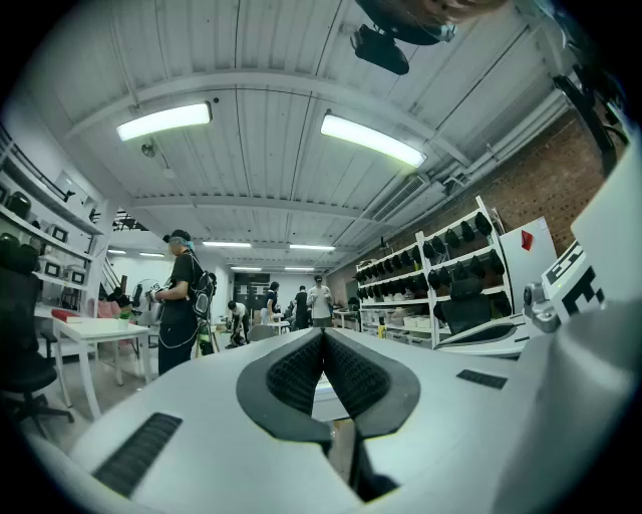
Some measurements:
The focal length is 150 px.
The distance between the camera and pixel (215, 339) comes out to 1.78 m.
Along the camera's viewing axis, pixel (313, 239) is 4.51 m out.
Seen from the camera, of pixel (330, 241) and pixel (407, 331) the further one is pixel (330, 241).
The distance between the camera and pixel (230, 209) comes out to 2.78 m.
In camera coordinates, pixel (289, 187) has a depth of 2.41 m.
Pixel (281, 179) is at a depth of 2.22 m.
The distance separating pixel (230, 209) and pixel (313, 239) is roughly 2.43 m.
